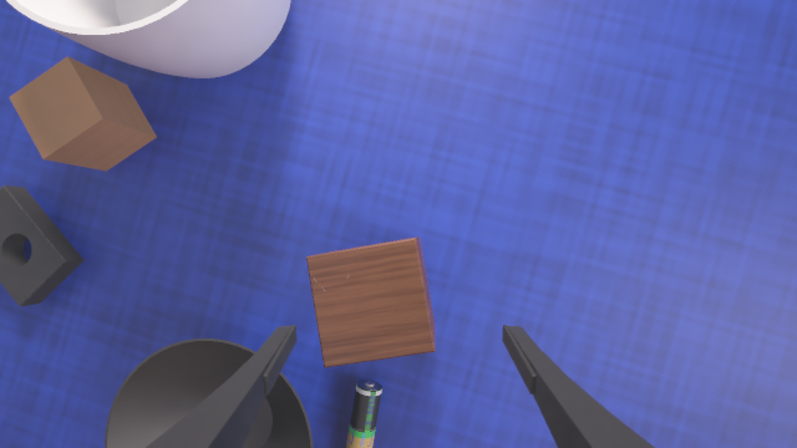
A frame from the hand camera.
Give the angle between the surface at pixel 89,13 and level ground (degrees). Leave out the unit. 79
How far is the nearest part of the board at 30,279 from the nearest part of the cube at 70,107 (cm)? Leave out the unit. 4.7
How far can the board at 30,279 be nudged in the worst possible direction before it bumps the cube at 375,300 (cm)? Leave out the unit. 15.5
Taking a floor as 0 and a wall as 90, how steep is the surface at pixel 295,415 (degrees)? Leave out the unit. 44
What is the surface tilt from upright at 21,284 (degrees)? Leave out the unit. 90
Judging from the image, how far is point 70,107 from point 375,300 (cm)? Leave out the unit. 18.4
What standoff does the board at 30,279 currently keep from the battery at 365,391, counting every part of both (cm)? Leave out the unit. 18.2
